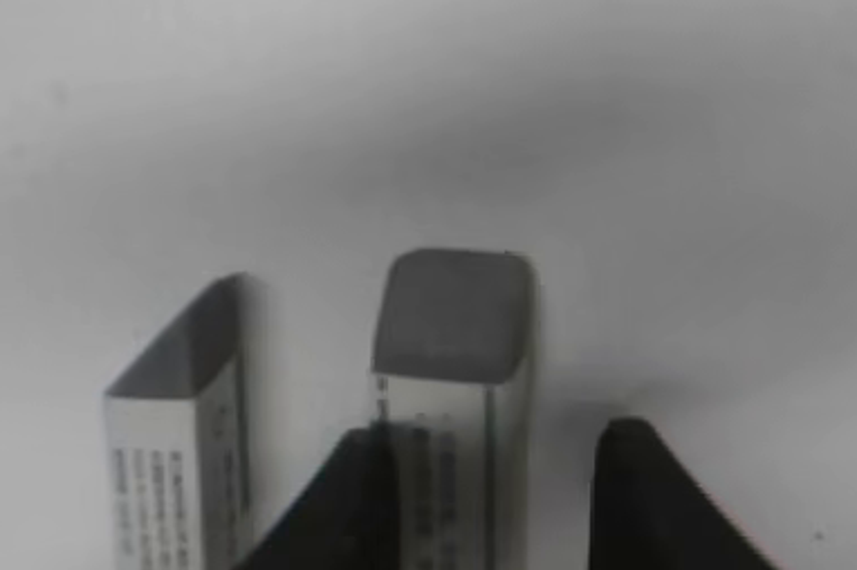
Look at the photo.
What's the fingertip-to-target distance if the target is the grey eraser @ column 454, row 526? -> 5 millimeters
